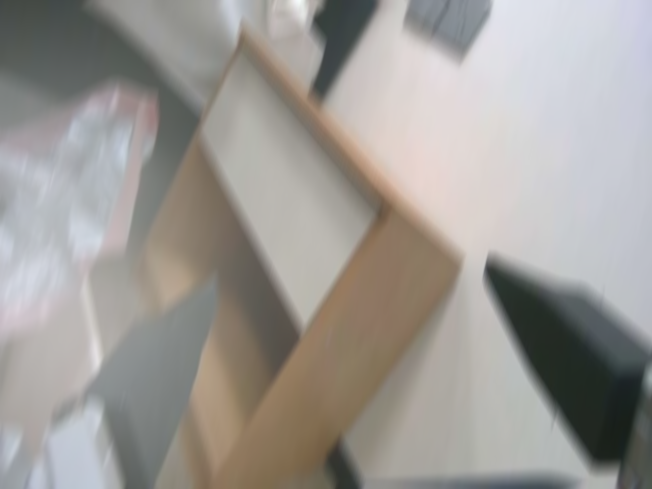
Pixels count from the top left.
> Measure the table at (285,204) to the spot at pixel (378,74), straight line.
~462 millimetres.
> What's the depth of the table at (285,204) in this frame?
~455 millimetres.
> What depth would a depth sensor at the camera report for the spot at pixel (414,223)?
~408 millimetres.
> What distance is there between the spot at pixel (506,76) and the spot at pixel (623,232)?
~280 millimetres.
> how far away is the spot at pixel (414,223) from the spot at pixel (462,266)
~261 millimetres.
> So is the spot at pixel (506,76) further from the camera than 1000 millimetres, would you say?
No.
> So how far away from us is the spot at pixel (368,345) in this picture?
~534 millimetres.
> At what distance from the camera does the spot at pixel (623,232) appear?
~483 millimetres.
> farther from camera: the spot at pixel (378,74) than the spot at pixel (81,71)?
Yes.
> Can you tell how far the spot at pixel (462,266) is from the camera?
~617 millimetres.
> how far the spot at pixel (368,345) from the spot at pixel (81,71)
~573 millimetres.
